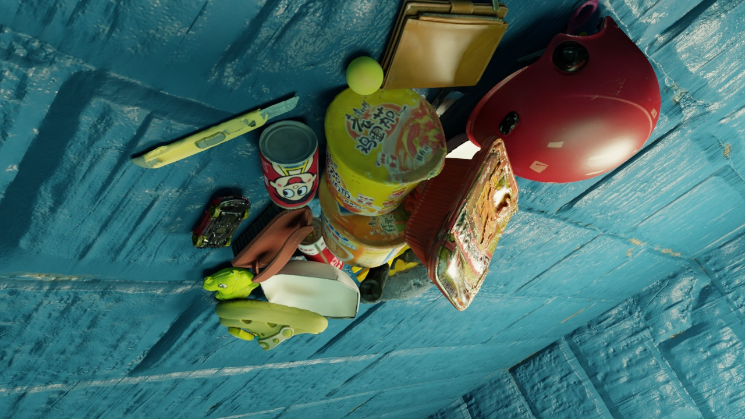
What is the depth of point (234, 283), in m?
0.830
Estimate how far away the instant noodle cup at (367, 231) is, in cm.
72.3
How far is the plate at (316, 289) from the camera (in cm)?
89.5
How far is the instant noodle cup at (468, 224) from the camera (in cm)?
64.8
